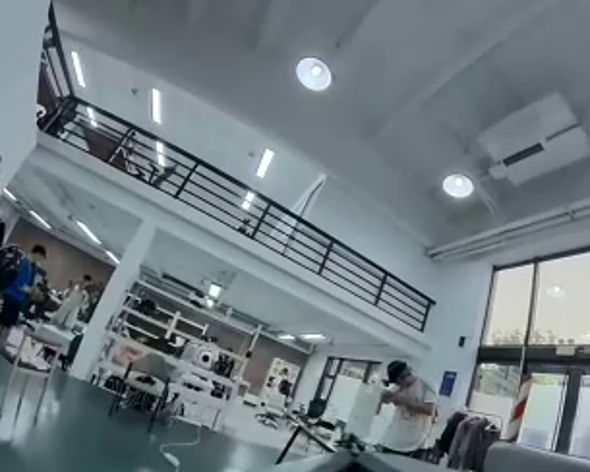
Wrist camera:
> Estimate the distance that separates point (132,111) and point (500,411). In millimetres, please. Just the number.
10201
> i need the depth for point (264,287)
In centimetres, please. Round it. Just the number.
471
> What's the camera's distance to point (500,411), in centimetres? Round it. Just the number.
310
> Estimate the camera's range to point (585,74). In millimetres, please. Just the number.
2777
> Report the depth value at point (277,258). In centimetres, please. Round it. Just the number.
448
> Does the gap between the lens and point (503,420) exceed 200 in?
No.
